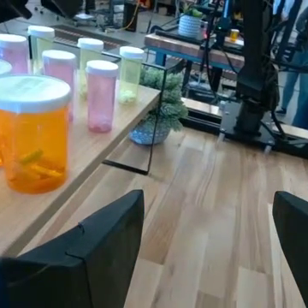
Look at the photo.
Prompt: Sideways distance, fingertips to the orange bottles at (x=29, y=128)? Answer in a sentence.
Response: The arm's lateral step to align the jaws with the orange bottles at (x=29, y=128) is 0.101 m to the left.

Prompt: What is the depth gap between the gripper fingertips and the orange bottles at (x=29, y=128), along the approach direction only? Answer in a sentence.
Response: Counting only the direction the gripper points, the orange bottles at (x=29, y=128) are ahead of the jaw tips by 0.055 m.

